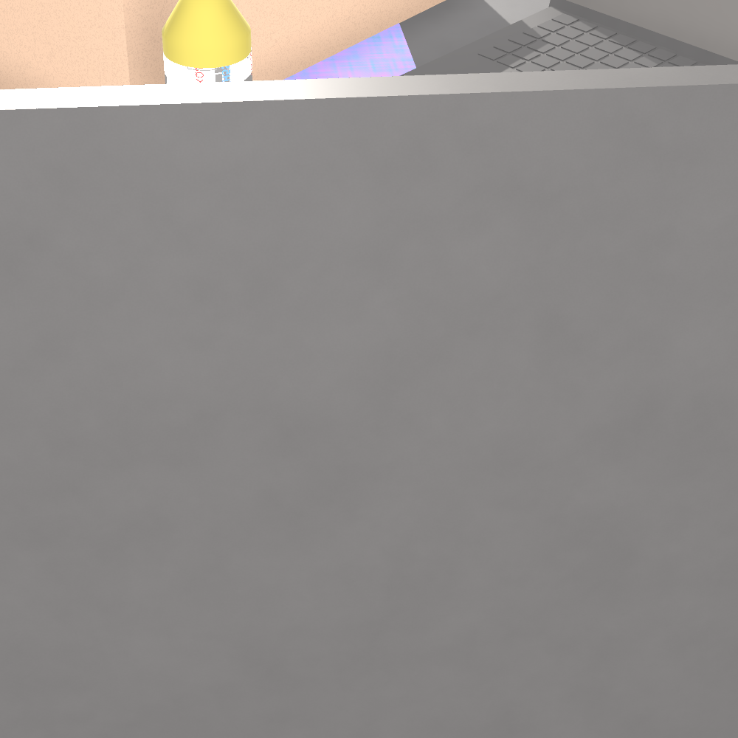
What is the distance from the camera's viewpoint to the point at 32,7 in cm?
101.1

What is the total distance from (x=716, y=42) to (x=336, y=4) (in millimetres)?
297

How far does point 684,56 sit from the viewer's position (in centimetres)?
112.8

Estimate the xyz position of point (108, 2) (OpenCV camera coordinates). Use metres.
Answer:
(-0.174, -0.244, 0.954)

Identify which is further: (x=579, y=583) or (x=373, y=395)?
(x=579, y=583)

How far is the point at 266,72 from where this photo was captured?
42.82 inches

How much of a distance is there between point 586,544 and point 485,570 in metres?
0.060

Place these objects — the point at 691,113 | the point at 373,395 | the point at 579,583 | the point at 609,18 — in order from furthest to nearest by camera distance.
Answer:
the point at 609,18, the point at 579,583, the point at 373,395, the point at 691,113

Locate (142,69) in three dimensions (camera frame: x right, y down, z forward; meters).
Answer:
(-0.155, -0.206, 0.983)

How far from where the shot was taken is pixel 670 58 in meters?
1.124

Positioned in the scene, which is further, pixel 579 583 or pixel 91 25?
pixel 91 25

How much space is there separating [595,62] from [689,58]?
76mm

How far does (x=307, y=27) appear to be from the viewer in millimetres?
1105

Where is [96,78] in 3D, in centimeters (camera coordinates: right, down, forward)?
(-19.0, -20.3, 100.1)

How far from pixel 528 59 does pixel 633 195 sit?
45.3 cm

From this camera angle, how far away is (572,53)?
44.34 inches

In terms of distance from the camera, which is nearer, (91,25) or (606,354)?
(606,354)

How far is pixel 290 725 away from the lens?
898mm

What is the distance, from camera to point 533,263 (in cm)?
70.8

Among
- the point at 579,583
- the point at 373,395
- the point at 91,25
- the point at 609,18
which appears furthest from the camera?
the point at 609,18

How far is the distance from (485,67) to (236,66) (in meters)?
0.241

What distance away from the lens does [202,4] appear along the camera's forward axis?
925 millimetres

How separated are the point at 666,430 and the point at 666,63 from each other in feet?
1.415
